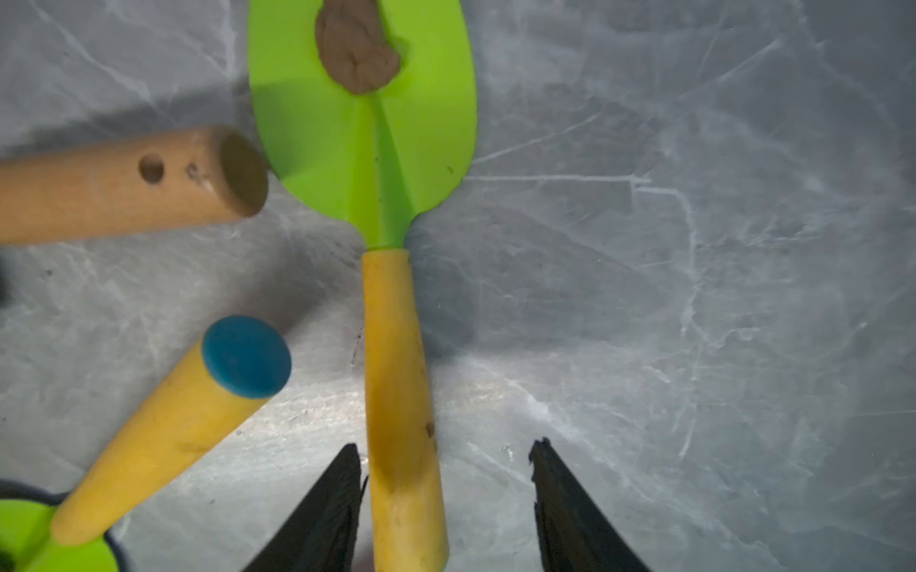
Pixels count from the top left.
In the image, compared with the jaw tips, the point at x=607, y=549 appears lower.
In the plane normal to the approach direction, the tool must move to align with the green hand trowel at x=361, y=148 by 3.1 centimeters to the left and 7.6 centimeters up.
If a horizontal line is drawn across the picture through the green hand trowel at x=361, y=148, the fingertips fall below it.
